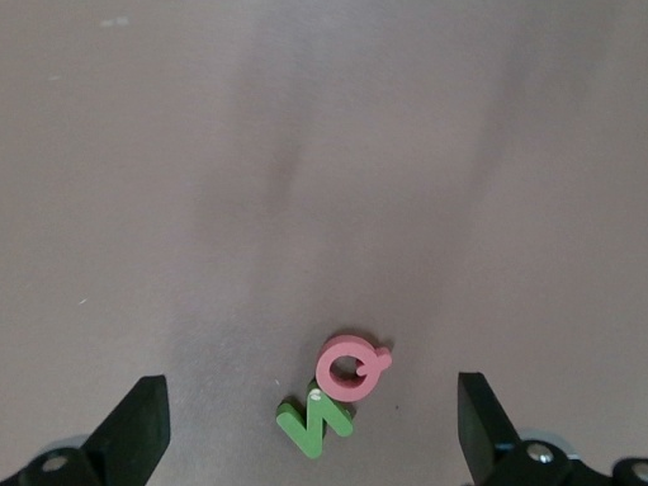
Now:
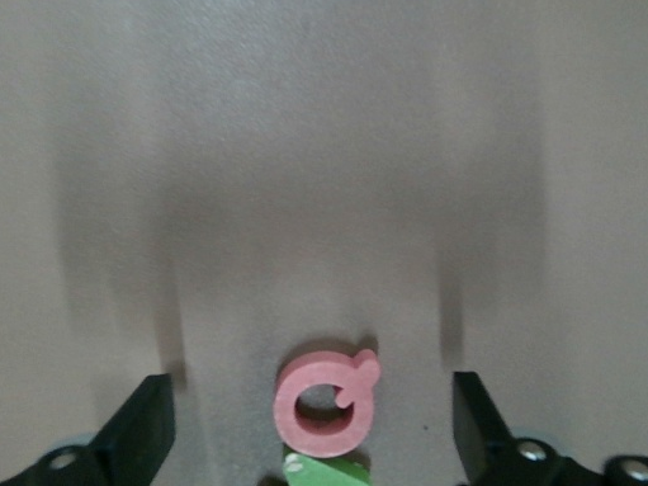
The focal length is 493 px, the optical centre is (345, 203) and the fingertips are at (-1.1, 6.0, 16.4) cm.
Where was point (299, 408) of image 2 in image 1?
[332, 365]
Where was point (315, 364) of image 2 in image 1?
[352, 344]
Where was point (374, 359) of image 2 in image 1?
[389, 354]
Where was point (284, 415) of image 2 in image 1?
[323, 365]
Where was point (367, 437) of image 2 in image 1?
[363, 397]
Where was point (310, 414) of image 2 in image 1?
[335, 371]
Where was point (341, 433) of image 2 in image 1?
[351, 389]
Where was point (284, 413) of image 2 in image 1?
[324, 364]
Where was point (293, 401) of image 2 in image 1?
[332, 360]
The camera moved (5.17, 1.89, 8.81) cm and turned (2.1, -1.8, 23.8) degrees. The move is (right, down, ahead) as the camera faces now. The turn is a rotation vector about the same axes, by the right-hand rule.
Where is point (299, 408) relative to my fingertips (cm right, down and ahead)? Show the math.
Match in image 1: (332, 365)
Lens distortion: small
Without the rotation = (332, 365) rotated by (-2.1, 1.8, -23.8) degrees = (418, 373)
Shift in x = 418 − 299 = 119 px
Pixels from centre = 418 − 345 = 73 px
Depth = (focal length × move right − pixels from centre × move ahead) / shift = (493 × 5.17 − 73 × 8.81) / 119 = (2548.81 − 643.13) / 119 = 1905.68 / 119 = 16.0 cm
Right of the camera = (x − centre x) × depth / focal length = (299 − 345) × 16.0 / 493 = -1.5 cm
Down from the camera = (y − centre y) × depth / focal length = (408 − 203) × 16.0 / 493 = 6.7 cm
Offset = (right, down, depth) − fingertips = (-1.5, 6.7, 16.0) − (-1.1, 6.0, 16.4) = (-0.4, 0.7, -0.4) cm
Is that point where the fingertips would close? yes
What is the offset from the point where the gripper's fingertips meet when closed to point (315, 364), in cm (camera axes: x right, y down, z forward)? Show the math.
Match in image 1: (352, 344)
Lens distortion: small
Without the rotation = (352, 344) rotated by (-2.1, 1.8, -23.8) degrees = (428, 345)
Shift in x = 428 − 315 = 113 px
Pixels from centre = 428 − 345 = 83 px
Depth = (focal length × move right − pixels from centre × move ahead) / shift = (493 × 5.17 − 83 × 8.81) / 113 = (2548.81 − 731.23) / 113 = 1817.58 / 113 = 16.1 cm
Right of the camera = (x − centre x) × depth / focal length = (315 − 345) × 16.1 / 493 = -1.0 cm
Down from the camera = (y − centre y) × depth / focal length = (364 − 203) × 16.1 / 493 = 5.3 cm
Offset = (right, down, depth) − fingertips = (-1.0, 5.3, 16.1) − (-1.1, 6.0, 16.4) = (0.1, -0.7, -0.3) cm
Is that point where the fingertips would close? yes
